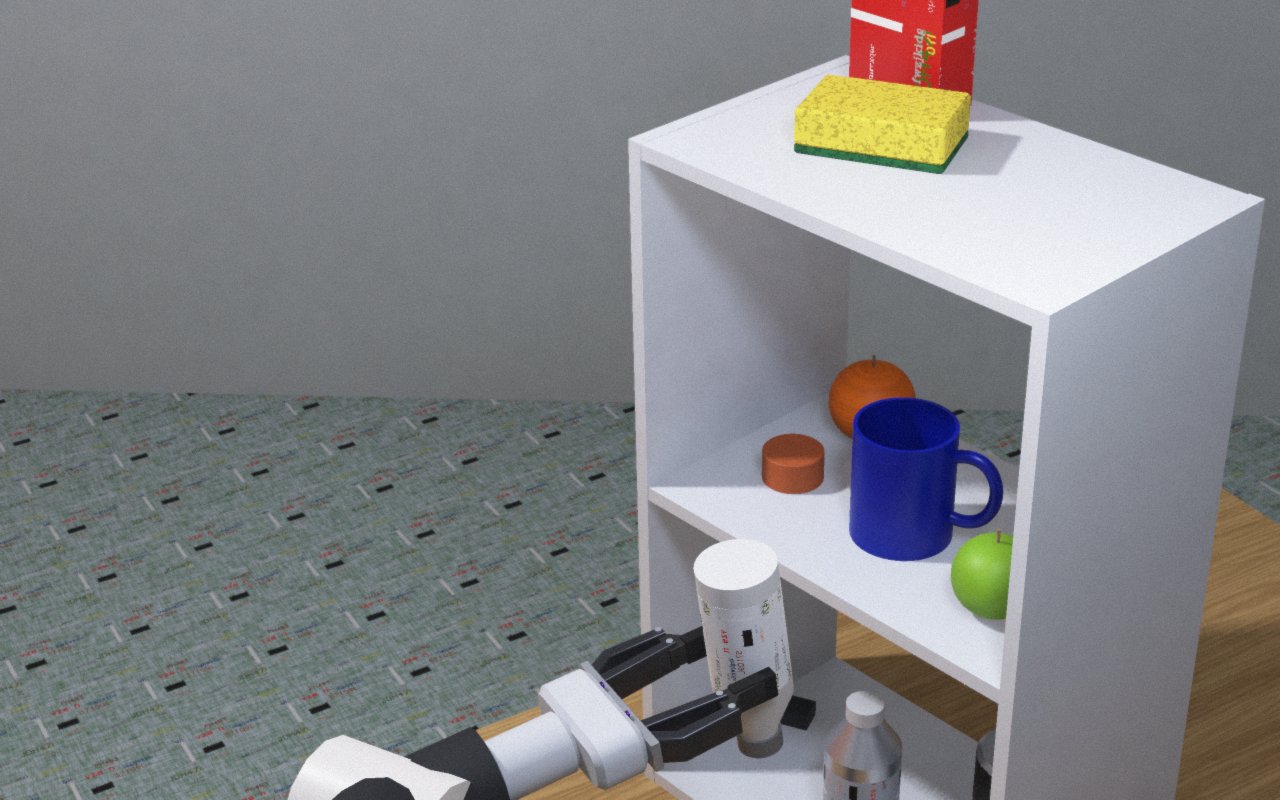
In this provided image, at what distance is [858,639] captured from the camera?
189.9 cm

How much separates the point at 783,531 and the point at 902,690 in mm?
373

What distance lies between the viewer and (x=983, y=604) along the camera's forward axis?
1.399 m

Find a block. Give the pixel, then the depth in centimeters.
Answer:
(799, 713), 176.6 centimeters

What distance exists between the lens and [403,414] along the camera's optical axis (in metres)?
3.913

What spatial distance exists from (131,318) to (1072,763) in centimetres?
282.3

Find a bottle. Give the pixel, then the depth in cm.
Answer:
(746, 632), 124.6 cm

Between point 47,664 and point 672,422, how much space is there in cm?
199.6

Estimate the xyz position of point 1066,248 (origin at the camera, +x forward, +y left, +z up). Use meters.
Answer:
(1.278, -0.269, 0.096)

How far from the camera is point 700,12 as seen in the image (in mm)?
3519

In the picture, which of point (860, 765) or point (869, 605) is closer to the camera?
point (869, 605)

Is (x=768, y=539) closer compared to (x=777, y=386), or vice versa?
(x=768, y=539)

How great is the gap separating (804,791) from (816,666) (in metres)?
0.167

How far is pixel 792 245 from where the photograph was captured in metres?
1.593

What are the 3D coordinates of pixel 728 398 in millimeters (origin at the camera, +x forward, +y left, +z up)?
(1609, -70, 1)

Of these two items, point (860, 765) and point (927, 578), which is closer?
point (927, 578)

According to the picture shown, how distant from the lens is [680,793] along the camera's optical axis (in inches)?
67.30

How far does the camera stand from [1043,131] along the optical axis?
143.7 centimetres

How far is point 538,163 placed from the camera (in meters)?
3.689
